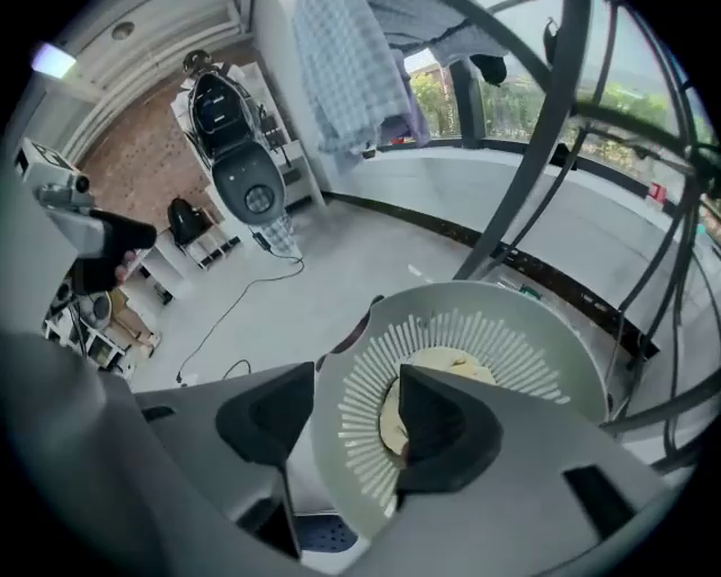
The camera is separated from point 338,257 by 37.2 inches.
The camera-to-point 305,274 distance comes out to 36.4 inches.
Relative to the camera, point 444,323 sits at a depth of 12.1 inches.
